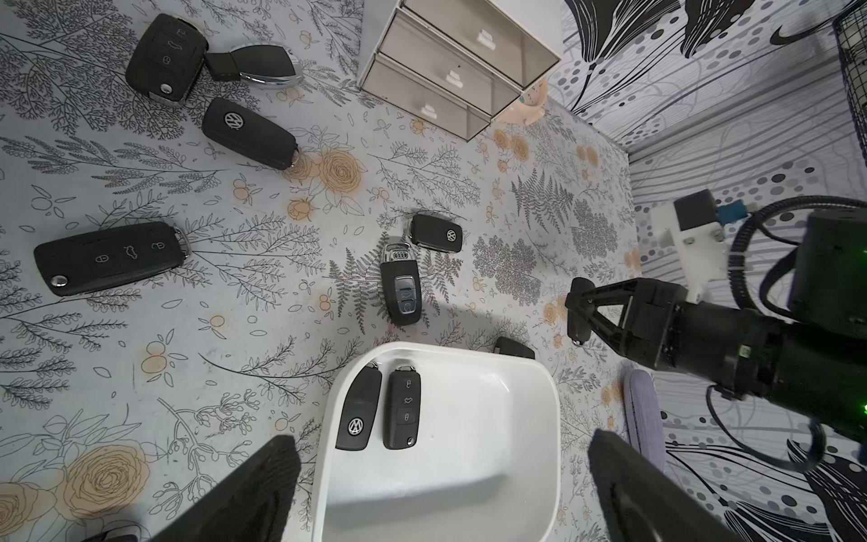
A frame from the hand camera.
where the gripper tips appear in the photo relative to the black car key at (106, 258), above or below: below
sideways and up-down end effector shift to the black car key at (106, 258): left by 20.8 cm, up by 0.9 cm
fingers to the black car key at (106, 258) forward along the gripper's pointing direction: 11.2 cm
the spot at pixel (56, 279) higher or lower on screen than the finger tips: higher
